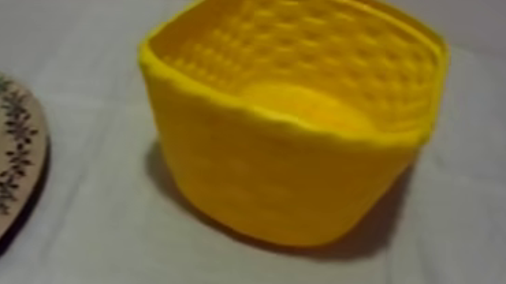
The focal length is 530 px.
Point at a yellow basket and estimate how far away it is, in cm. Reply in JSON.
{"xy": [294, 71], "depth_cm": 45.4}
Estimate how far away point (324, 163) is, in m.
0.277
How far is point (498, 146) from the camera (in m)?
0.469
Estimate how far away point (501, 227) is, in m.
0.389
